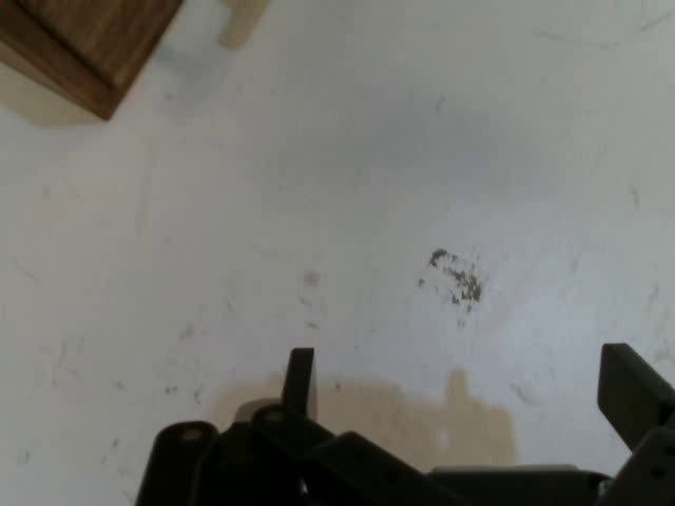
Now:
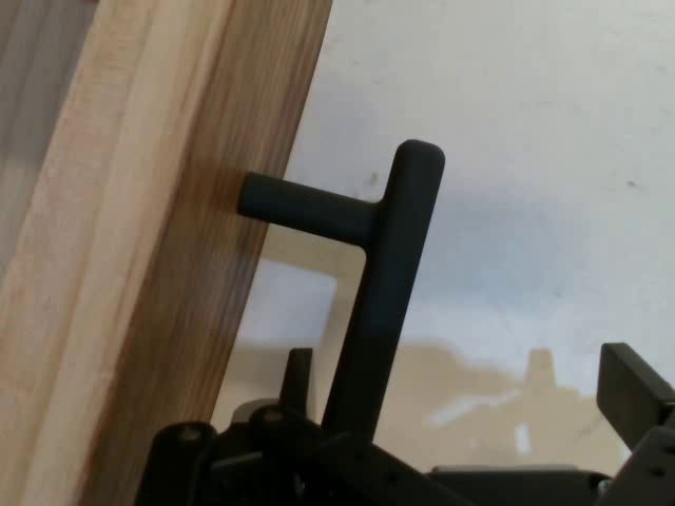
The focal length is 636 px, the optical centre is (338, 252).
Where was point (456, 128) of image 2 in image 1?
out of view
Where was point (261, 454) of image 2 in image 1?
moved
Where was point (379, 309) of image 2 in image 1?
out of view
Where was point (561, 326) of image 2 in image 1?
out of view
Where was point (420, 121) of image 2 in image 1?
out of view
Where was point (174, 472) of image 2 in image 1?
on the gripper
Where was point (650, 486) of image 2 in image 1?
on the gripper
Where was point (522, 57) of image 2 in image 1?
out of view
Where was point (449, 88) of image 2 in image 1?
out of view
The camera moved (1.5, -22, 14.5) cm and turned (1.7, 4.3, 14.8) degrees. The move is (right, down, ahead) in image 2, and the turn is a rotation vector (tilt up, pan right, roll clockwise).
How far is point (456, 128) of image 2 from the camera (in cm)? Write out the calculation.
Same point in image 1: out of view, so can't triangulate
Depth: about 25.7 cm
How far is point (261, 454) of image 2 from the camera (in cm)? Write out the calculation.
Same point in image 1: it moved, so can't triangulate
Depth: about 12.2 cm
